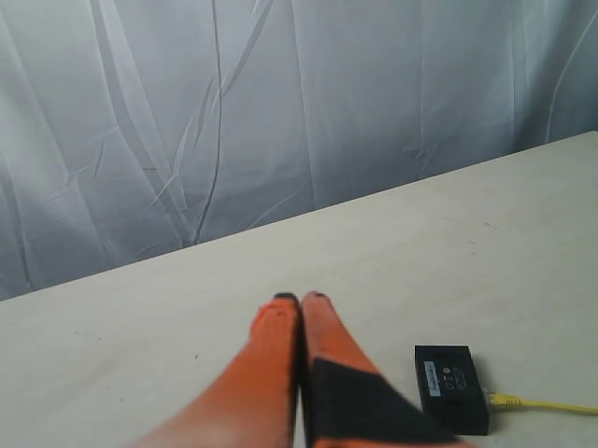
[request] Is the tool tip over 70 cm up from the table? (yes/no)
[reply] No
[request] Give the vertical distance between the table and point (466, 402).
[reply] 3.3 cm
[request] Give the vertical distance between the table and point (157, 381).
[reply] 0.0 cm
